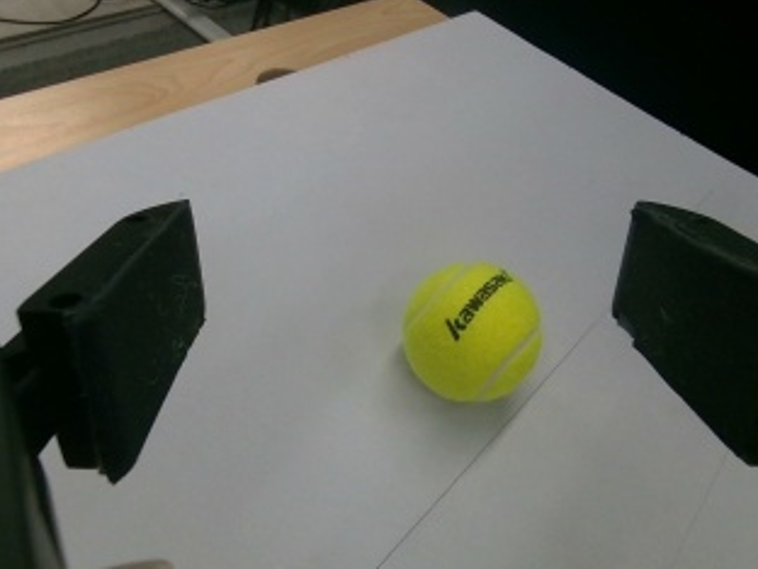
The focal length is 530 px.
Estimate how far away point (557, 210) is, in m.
0.383
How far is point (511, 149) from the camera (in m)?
0.421
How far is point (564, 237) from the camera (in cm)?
36.5
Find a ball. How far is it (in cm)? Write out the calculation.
Pixel: (470, 334)
Opposite edges: (472, 263), (472, 402)
Size in pixels = 402 - 263 = 139 px
Real size ≈ 6.2 cm
Depth = focal length × real size / size in pixels = 530 × 6.2 / 139 = 23.6 cm
